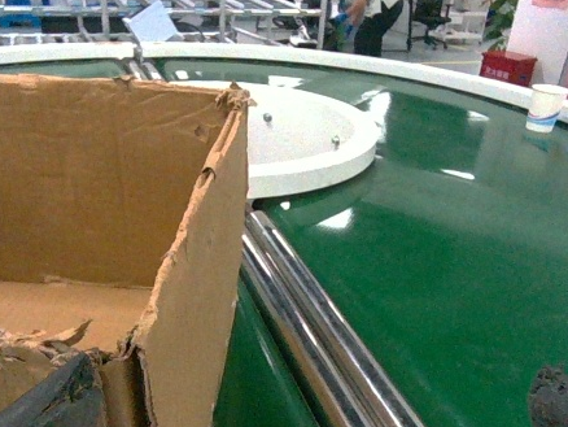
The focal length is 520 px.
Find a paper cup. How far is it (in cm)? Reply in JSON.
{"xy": [549, 96], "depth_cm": 105.4}
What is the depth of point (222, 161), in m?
0.279
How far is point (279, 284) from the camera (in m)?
0.539
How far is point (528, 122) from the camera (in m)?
1.095
